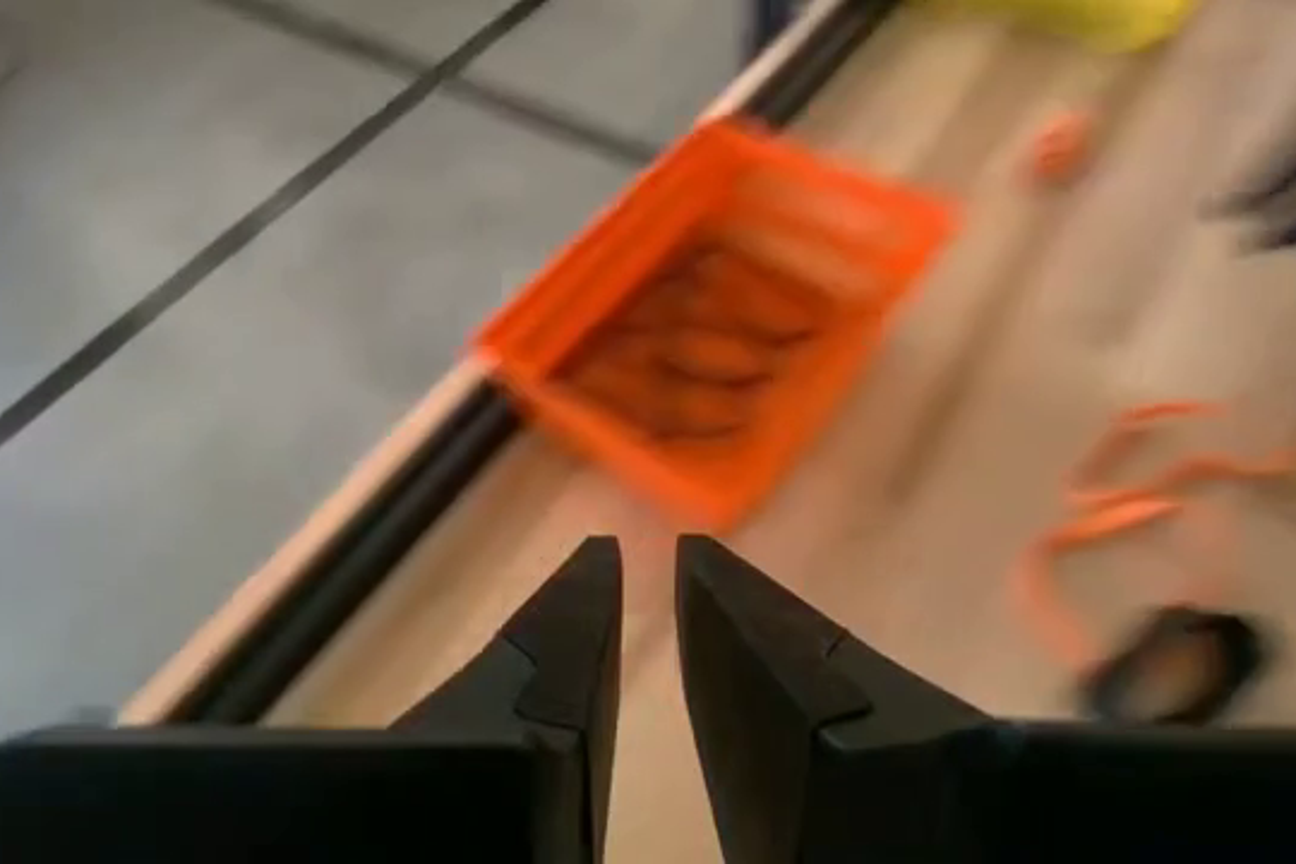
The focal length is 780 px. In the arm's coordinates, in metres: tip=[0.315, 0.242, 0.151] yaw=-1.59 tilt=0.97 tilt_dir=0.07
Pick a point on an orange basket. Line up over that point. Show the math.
Orange basket: at (682, 344)
Where the gripper would land: (688, 798)
Error right in the picture ≈ 0.012 m
Error up in the picture ≈ 0.174 m
Picture right, in the arm's axes = (cos(yaw), sin(yaw)) = (cos(-1.59), sin(-1.59)) = (-0.019, -1.000)
Picture up, in the arm's axes = (-sin(yaw), cos(yaw)) = (1.000, -0.019)
Move = error right * picture right + error up * picture up = 0.012 * (-0.019, -1.000) + 0.174 * (1.000, -0.019) = (0.174, -0.015) m
New position = tip + move = (0.315, 0.242) + (0.174, -0.015) = (0.489, 0.227) m
Distance to move = sqrt(0.174^2 + (-0.015)^2) = 0.175 m
Lined up before the move (within 0.02 m)? 0.175 >= 0.02, so no
